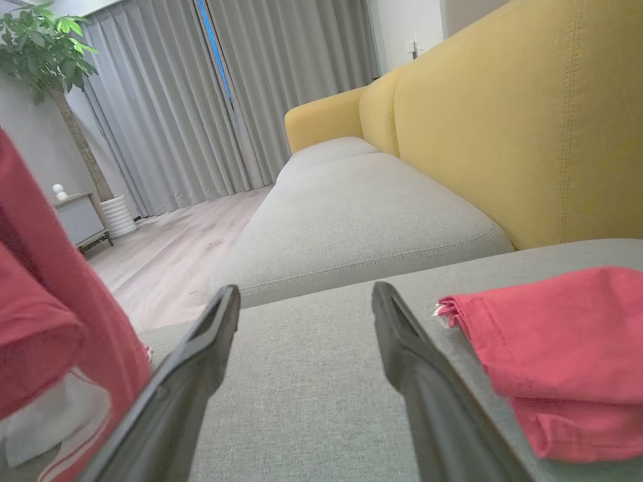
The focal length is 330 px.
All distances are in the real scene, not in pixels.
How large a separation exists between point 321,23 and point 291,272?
3404 mm

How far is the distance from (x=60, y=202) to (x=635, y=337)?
3.02 metres

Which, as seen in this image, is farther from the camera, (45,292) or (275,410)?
(275,410)

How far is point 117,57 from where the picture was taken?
3305mm

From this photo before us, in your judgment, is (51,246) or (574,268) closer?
(51,246)

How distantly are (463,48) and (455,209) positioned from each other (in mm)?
355

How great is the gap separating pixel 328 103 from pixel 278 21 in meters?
1.25

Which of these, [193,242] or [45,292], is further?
[193,242]

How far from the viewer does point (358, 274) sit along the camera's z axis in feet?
1.80

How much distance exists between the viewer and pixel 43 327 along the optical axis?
140 millimetres

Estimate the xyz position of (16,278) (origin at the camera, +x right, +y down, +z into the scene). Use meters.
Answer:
(-0.146, 0.018, 0.145)

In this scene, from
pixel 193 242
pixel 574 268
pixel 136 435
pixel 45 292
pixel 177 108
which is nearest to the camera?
pixel 136 435

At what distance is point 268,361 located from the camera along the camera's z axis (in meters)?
0.29

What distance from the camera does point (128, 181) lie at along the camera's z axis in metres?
3.69

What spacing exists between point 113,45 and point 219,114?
3.999 ft

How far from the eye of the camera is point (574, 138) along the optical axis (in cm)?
45.8

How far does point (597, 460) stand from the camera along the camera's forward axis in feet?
0.49

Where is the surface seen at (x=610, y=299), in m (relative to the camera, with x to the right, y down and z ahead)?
(0.204, 0.041, 0.236)

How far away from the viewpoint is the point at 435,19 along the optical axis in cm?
162.0

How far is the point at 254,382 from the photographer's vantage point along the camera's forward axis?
26.3 cm

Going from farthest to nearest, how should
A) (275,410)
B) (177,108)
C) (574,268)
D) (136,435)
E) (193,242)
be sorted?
(177,108)
(193,242)
(574,268)
(275,410)
(136,435)

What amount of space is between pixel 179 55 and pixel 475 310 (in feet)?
12.91

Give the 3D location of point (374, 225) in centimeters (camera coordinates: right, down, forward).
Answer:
(9.7, -2.7, 62.0)
